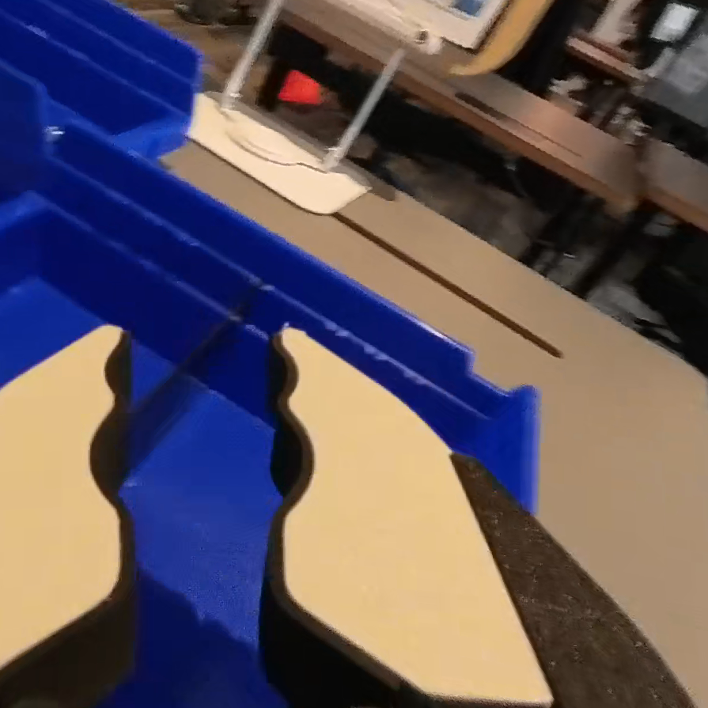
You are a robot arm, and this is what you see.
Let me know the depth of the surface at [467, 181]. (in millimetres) 4004 mm.
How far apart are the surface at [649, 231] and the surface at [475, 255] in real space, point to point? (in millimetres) 1473 mm.
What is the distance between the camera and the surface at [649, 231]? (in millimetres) 2052 mm.
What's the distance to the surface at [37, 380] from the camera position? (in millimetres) 95 mm.
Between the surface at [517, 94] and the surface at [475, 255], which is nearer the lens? The surface at [475, 255].
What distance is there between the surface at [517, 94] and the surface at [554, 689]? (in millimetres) 2424 mm.
